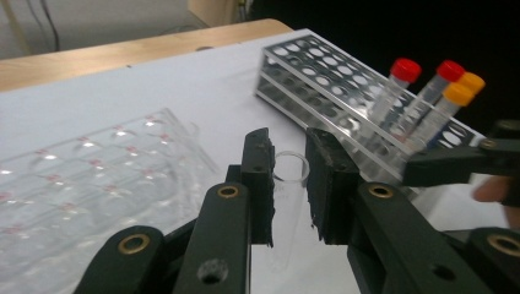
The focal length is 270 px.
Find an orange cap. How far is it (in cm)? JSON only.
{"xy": [458, 93], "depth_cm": 23.3}
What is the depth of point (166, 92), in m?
0.347
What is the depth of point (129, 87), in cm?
33.9
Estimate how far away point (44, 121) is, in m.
0.276
